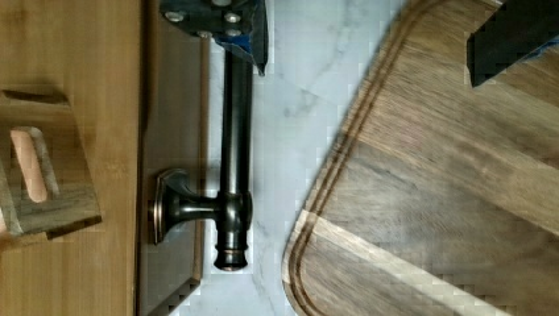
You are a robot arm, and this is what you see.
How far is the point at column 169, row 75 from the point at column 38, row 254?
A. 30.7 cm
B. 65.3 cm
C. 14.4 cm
C
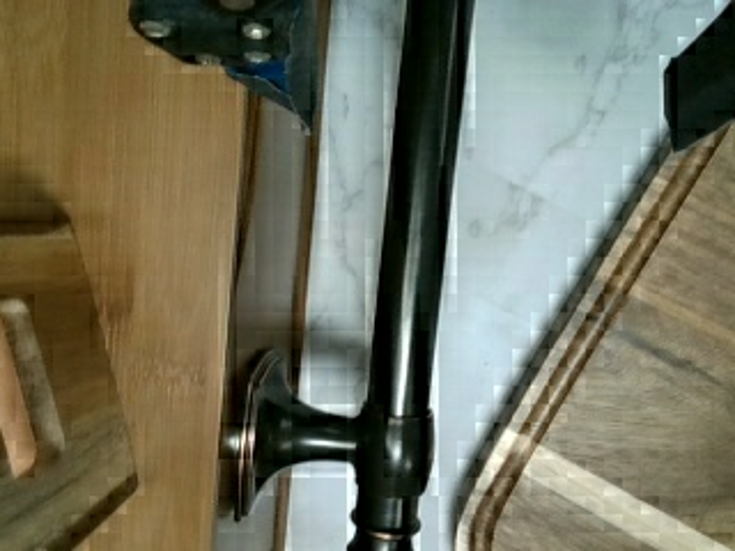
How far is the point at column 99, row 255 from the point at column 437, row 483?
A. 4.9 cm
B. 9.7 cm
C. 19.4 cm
C
